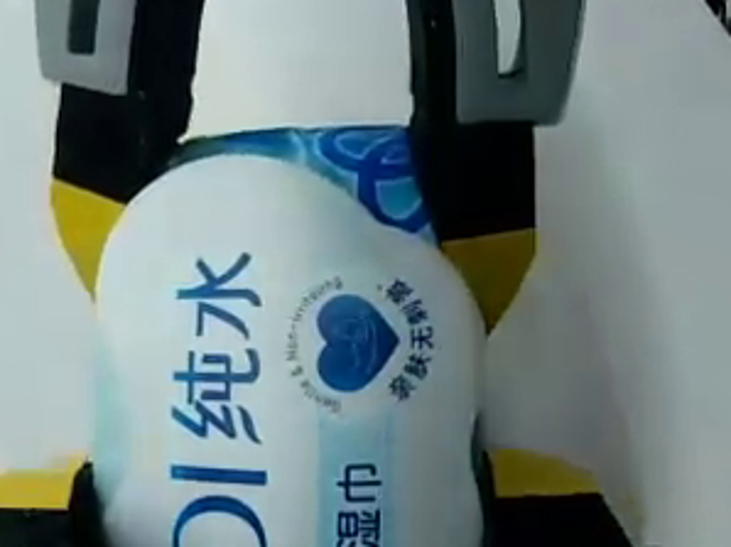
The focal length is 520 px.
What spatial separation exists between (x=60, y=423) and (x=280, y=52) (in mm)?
228

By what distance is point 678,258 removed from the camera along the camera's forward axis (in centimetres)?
22.3

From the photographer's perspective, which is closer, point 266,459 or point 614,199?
point 266,459

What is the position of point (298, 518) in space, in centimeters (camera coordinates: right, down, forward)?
(-1.0, 4.1, 7.9)

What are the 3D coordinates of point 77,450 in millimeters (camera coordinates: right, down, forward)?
(-124, 82, 196)

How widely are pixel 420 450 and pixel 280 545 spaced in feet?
0.093

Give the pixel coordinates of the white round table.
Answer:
[712,325]

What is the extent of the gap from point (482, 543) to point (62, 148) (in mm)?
111

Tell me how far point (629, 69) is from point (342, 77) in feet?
0.568

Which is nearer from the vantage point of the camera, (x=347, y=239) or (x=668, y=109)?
(x=347, y=239)

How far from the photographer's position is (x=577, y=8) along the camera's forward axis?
0.076 meters

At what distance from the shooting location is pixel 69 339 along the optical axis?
8.44 inches

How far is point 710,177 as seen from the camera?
0.238 meters

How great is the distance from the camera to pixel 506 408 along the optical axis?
203mm

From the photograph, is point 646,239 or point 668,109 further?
point 668,109

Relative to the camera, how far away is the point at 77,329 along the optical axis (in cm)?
21.6

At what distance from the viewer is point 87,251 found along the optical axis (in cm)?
10.0

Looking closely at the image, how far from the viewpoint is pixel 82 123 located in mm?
87
